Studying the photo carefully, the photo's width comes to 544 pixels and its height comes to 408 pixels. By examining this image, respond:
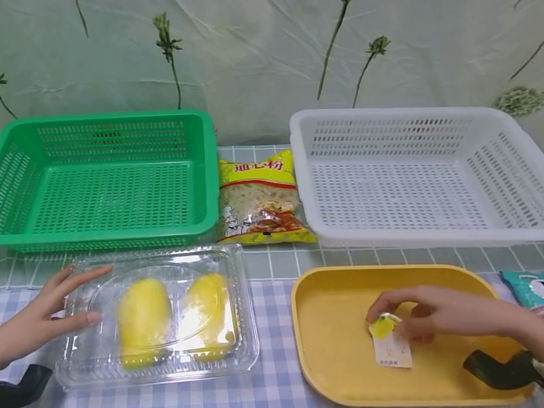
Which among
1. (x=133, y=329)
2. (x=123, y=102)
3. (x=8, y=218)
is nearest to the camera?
(x=133, y=329)

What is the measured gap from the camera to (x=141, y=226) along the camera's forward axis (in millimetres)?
567

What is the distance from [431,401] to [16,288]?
55.4cm

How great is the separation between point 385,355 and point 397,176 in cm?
33.1

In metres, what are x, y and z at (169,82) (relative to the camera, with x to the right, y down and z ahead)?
(-0.173, -0.228, 0.592)

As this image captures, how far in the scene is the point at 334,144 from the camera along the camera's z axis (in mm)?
664

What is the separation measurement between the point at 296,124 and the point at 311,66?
111mm

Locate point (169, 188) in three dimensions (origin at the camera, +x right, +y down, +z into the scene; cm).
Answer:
(-17.7, -3.0, 61.8)

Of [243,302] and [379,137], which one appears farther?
[379,137]

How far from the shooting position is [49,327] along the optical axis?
350mm

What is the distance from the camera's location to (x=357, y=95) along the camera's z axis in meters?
0.647

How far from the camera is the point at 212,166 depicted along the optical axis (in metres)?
0.527

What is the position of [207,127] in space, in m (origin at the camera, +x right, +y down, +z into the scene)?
(-0.102, -0.136, 0.572)

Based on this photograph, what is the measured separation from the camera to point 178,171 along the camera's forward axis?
642mm

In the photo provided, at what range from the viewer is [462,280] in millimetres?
500

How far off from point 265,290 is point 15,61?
21.69 inches

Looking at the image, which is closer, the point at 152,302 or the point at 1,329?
the point at 1,329

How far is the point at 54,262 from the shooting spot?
51.7 centimetres

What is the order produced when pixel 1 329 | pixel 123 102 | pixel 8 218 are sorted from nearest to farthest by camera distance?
pixel 1 329 < pixel 8 218 < pixel 123 102

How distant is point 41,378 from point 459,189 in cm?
67.2

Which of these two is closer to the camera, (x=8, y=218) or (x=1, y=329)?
(x=1, y=329)

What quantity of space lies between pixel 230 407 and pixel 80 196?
420 mm

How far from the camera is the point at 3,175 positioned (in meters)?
0.509
